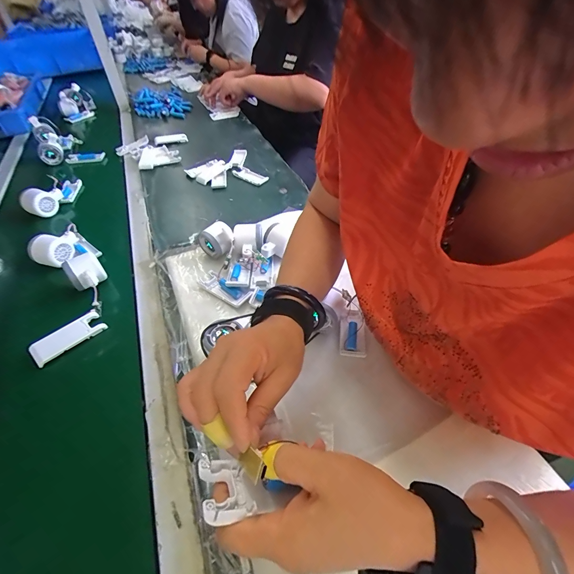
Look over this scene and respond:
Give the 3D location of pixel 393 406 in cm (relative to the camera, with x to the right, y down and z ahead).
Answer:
(14.6, 16.3, 42.7)

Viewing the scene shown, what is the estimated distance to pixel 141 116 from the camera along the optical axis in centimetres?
119.6

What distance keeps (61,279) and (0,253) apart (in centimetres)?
45.2

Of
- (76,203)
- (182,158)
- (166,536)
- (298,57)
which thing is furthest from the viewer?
(298,57)

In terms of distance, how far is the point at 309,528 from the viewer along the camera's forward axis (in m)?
0.174

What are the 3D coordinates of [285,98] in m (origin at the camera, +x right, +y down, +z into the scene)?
(-0.005, -0.727, 1.208)

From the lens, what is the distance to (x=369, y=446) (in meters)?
0.395

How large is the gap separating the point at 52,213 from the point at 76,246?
0.180 meters

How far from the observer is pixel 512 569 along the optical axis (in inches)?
7.22

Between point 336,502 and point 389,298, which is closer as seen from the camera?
point 336,502

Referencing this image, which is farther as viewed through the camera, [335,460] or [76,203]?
[76,203]

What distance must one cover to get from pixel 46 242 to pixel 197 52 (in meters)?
1.646

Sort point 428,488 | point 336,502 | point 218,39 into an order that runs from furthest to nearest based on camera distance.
point 218,39 → point 428,488 → point 336,502

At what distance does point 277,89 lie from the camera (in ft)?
3.860

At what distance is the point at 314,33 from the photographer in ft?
3.682

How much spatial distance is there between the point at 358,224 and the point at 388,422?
0.898 feet

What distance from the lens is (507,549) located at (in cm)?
18.8

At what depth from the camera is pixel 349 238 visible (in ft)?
1.009

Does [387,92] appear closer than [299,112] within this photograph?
Yes

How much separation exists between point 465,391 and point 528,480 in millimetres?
239

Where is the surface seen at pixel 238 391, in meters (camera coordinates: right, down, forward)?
(-0.033, 0.071, 0.212)

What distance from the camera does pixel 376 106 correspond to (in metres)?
0.228

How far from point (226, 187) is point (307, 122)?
2.021 ft
